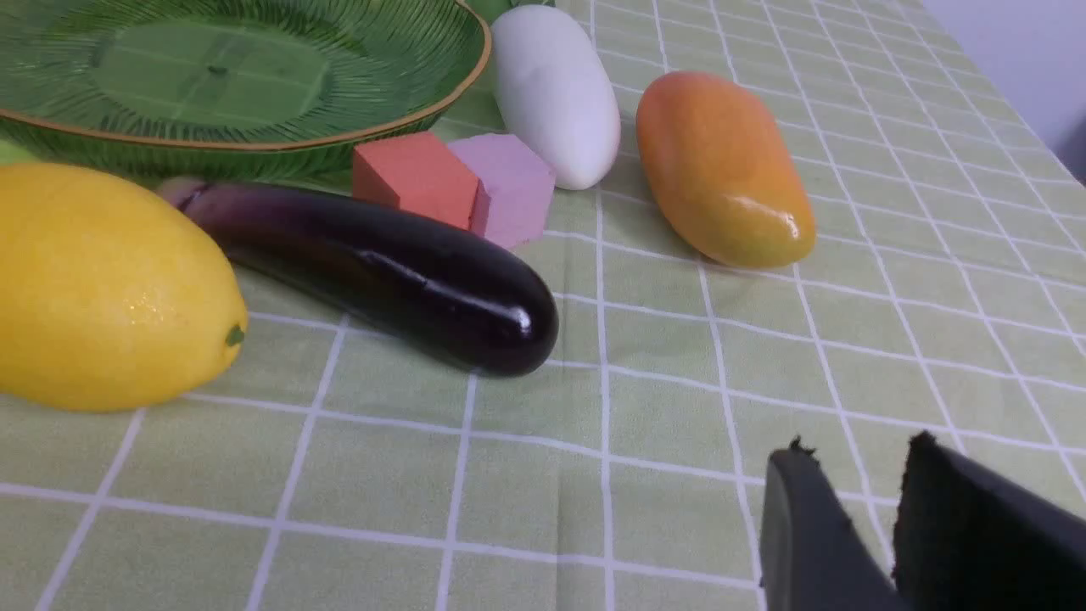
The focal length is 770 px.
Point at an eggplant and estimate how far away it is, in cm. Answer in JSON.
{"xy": [372, 271], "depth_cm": 25.3}
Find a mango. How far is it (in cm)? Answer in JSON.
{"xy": [720, 170], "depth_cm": 32.2}
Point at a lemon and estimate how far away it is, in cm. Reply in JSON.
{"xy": [102, 288], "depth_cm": 19.0}
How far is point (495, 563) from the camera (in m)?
0.22
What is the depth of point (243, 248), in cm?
26.5
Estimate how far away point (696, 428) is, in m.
0.28
